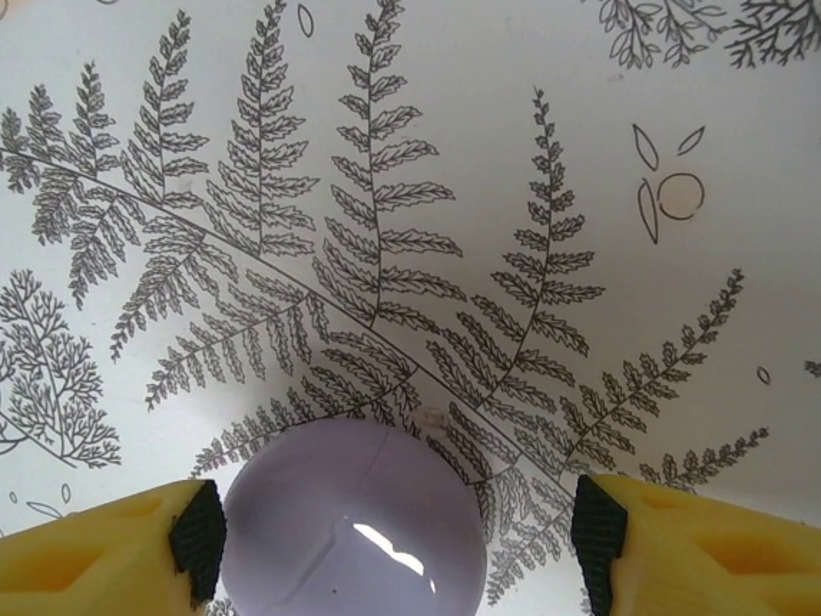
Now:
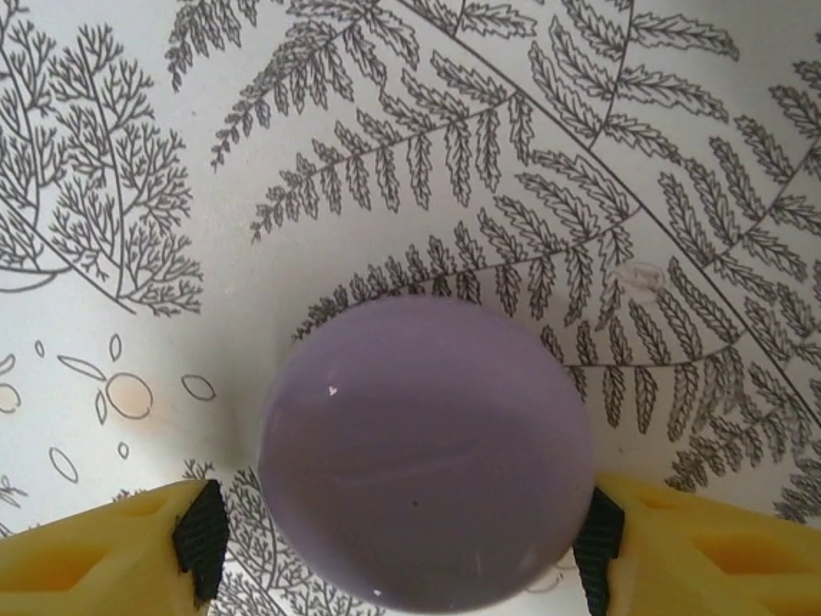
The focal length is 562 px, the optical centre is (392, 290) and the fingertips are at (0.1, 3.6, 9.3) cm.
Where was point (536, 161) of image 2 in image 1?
[334, 339]
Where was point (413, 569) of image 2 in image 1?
out of view
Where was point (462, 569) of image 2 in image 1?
out of view
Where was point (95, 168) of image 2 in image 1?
[34, 366]
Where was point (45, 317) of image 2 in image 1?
[14, 474]
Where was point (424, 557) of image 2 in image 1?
out of view
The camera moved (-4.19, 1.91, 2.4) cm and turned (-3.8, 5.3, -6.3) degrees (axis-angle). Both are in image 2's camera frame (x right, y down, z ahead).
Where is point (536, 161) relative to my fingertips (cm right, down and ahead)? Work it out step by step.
Match in image 1: (334, 339)
Lens distortion: small
Corrected for the turn = (334, 339) rotated by (3.8, -5.3, 6.3) degrees = (278, 292)
Disparity in x = 278 − 536 = -258 px
Pixels from centre = 278 − 392 = -114 px
Depth = (focal length × move right − pixels from centre × move ahead) ÷ disparity = (562 × (-4.19) − (-114) × 2.4) ÷ (-258) = (-2354.78 − (-273.6)) ÷ (-258) = -2081.18 ÷ (-258) = 8.1 cm
Right of the camera = (x − centre x) × depth ÷ focal length = (536 − 392) × 8.1 ÷ 562 = 2.1 cm
Down from the camera = (y − centre y) × depth ÷ focal length = (161 − 290) × 8.1 ÷ 562 = -1.9 cm
From the fingertips = (right, down, depth) − fingertips = (2.1, -1.9, 8.1) − (0.1, 3.6, 9.3) = (2.0, -5.5, -1.2) cm
Between the fingers? no
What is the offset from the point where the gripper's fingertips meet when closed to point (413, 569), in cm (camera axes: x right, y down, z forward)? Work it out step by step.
Match in image 1: out of view, so can't triangulate
Estimated depth ≈ 7.7 cm
Right of the camera = (x − centre x) × depth ÷ focal length = (413 − 392) × 7.7 ÷ 562 = 0.3 cm
Down from the camera = (y − centre y) × depth ÷ focal length = (569 − 290) × 7.7 ÷ 562 = 3.8 cm
From the fingertips = (right, down, depth) − fingertips = (0.3, 3.8, 7.7) − (0.1, 3.6, 9.3) = (0.2, 0.2, -1.6) cm
Between the fingers? yes
